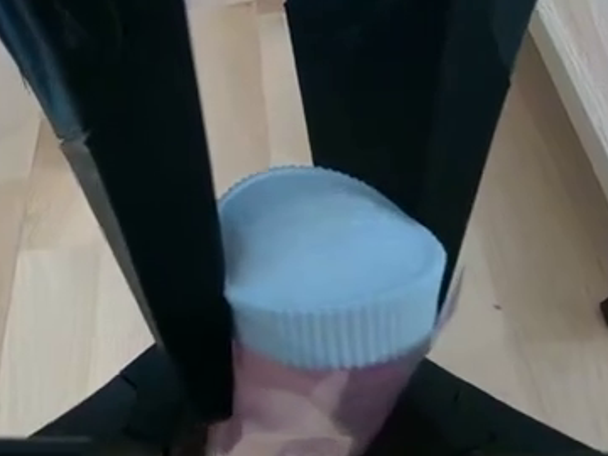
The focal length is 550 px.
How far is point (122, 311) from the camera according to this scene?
0.26m

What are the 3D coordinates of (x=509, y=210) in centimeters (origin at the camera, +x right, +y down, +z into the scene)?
(9.8, -0.8, 28.2)

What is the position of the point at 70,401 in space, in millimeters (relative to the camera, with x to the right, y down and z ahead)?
(-108, 81, 239)

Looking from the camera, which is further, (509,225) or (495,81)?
(509,225)

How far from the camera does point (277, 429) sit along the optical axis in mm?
69

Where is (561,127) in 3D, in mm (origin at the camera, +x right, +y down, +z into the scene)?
(131, -52, 305)

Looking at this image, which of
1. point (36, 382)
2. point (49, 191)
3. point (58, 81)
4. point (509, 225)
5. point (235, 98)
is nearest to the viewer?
point (58, 81)

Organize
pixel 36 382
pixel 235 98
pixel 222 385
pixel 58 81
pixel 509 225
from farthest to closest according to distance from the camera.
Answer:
pixel 235 98
pixel 509 225
pixel 36 382
pixel 222 385
pixel 58 81

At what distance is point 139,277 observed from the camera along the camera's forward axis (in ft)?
0.17

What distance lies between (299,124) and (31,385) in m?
0.20

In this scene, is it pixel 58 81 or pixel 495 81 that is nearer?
pixel 58 81

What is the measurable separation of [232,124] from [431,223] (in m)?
0.26

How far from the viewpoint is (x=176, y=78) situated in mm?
48

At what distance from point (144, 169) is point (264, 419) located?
0.118 ft

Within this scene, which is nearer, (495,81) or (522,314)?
(495,81)

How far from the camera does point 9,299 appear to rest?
10.45 inches

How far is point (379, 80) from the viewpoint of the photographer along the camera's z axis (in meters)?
0.08

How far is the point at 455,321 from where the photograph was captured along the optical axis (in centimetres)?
25.5

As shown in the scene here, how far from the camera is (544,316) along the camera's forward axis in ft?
0.84

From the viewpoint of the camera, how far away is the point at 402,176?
0.239 ft

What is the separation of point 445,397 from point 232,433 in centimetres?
2.8

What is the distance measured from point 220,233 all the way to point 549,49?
0.878 ft

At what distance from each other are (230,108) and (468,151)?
268 mm
